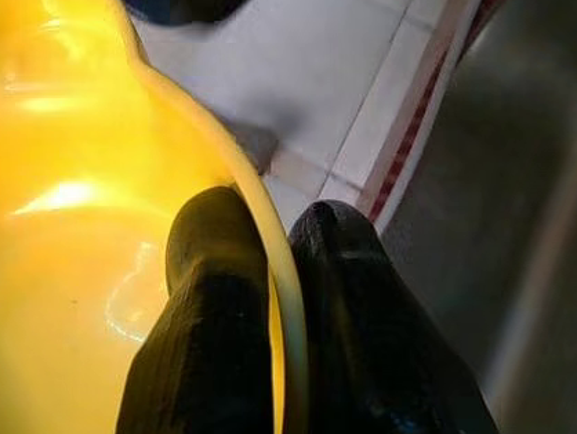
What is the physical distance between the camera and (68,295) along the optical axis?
13.2 centimetres

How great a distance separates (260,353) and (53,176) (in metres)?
0.094

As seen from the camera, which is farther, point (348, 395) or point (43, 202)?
point (43, 202)

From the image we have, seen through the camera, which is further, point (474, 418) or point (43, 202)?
point (43, 202)

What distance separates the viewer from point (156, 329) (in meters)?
0.067

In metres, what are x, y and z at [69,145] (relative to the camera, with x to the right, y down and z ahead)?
(-0.053, -0.017, 0.129)

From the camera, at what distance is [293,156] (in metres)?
0.577

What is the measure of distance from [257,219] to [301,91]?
1.734 feet

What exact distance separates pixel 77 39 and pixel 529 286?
443mm

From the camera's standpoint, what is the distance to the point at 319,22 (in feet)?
1.966

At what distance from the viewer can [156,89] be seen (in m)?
0.088

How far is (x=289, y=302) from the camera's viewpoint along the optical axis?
0.072 metres

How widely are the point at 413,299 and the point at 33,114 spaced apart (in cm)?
10.0

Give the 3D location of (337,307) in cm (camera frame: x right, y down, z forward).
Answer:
(0.6, 1.1, 6.7)

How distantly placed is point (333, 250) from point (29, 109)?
0.290 ft

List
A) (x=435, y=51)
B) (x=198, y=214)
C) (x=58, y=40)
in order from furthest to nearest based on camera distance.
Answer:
(x=435, y=51) → (x=58, y=40) → (x=198, y=214)

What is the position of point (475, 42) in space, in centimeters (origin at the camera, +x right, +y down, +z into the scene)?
(16.2, -15.2, 48.9)

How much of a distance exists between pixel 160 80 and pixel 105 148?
45mm

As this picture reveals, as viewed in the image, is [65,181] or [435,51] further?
[435,51]

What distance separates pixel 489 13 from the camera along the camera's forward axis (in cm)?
48.1

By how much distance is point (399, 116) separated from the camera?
0.581m

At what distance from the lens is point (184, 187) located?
0.121 metres

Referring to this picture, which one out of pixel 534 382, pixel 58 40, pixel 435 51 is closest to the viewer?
pixel 58 40
